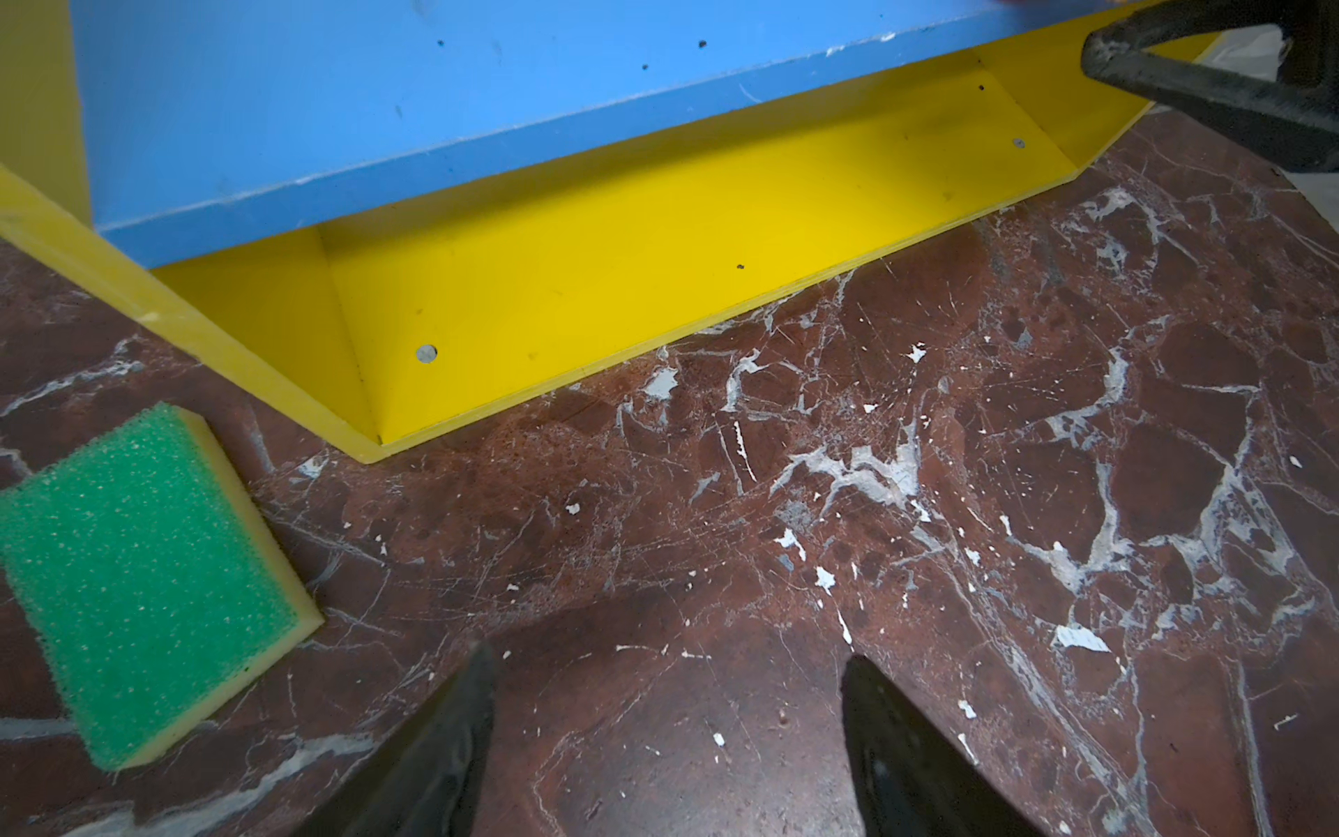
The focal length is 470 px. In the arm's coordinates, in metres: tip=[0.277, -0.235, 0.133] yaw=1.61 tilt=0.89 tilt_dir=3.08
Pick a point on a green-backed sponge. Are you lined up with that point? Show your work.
Green-backed sponge: at (164, 600)
Going straight down, the gripper lands at: (627, 661)
Error right in the image ≈ -0.179 m
Error up in the image ≈ 0.023 m
Image right, in the arm's axes = (cos(yaw), sin(yaw)) = (cos(1.61), sin(1.61)) = (-0.039, 0.999)
Image up, in the arm's axes = (-sin(yaw), cos(yaw)) = (-0.999, -0.039)
Move = error right * image right + error up * image up = -0.179 * (-0.039, 0.999) + 0.023 * (-0.999, -0.039) = (-0.016, -0.180) m
New position = tip + move = (0.277, -0.235) + (-0.016, -0.180) = (0.261, -0.415) m
Length of the move = sqrt((-0.016)^2 + (-0.180)^2) = 0.181 m
Lined up (within 0.02 m)? 0.181 >= 0.02, so no
